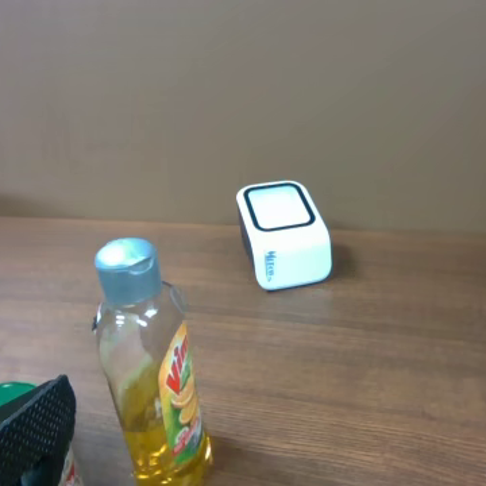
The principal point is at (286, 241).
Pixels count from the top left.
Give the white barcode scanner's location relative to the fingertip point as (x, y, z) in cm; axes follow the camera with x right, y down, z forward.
(0.0, -4.3, 38.8)
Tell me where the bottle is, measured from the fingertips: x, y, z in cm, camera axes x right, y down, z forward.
(-7.4, 1.2, 13.2)
